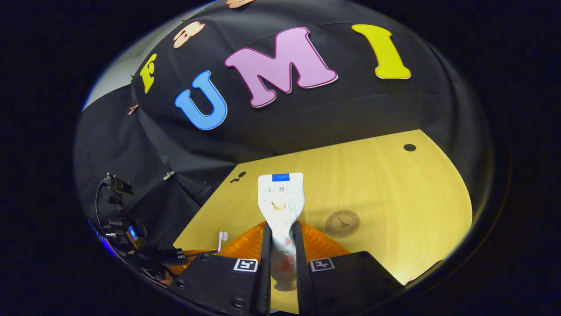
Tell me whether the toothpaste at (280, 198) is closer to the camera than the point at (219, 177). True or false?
true
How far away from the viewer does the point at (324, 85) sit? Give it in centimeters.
43.6 centimeters
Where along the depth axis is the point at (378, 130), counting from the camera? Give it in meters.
0.503 meters
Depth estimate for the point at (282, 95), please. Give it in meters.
0.504 meters
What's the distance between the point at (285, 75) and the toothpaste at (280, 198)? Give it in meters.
0.508 meters
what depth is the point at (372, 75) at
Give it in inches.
13.3 inches
